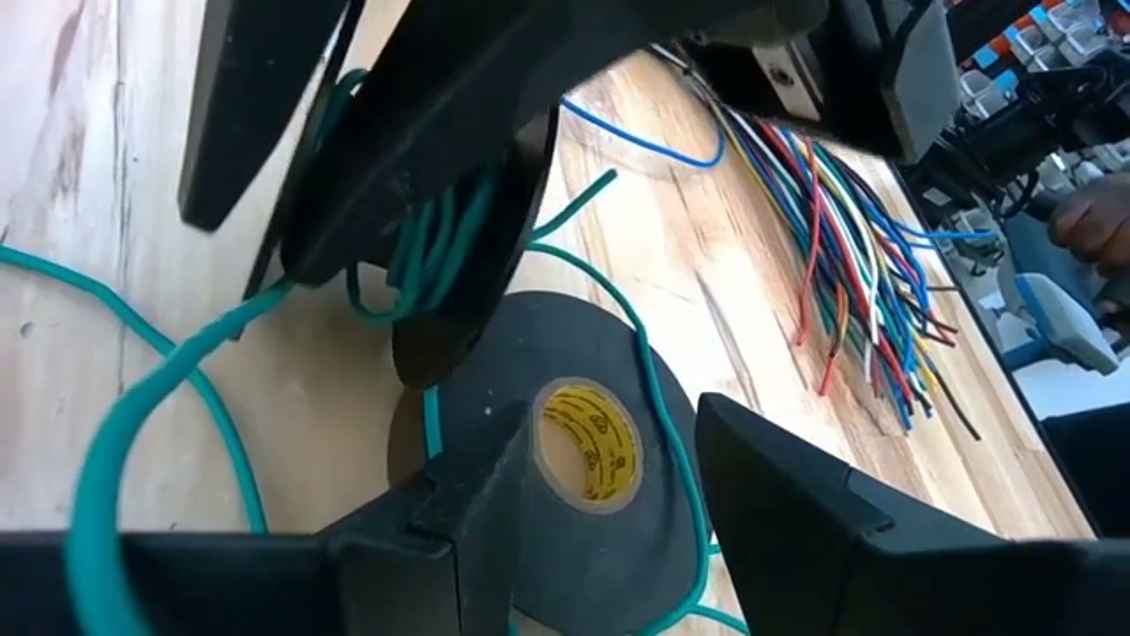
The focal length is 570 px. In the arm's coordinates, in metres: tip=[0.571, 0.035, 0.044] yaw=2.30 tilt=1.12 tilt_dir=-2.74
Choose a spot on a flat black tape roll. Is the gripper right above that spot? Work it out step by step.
Flat black tape roll: at (592, 444)
Where the gripper would land: (555, 468)
Offset right in the picture: about 0.010 m
Offset up in the picture: about 0.008 m
Picture right, in the arm's axes = (cos(yaw), sin(yaw)) = (cos(2.30), sin(2.30)) = (-0.666, 0.746)
Picture up, in the arm's axes = (-sin(yaw), cos(yaw)) = (-0.746, -0.666)
Move = offset right * picture right + offset up * picture up = 0.010 * (-0.666, 0.746) + 0.008 * (-0.746, -0.666) = (-0.013, 0.002) m
Goal = tip + move = (0.571, 0.035) + (-0.013, 0.002) = (0.558, 0.037) m
Distance to move = sqrt((-0.013)^2 + 0.002^2) = 0.013 m
Lined up (within 0.02 m)? 0.013 < 0.02, so yes
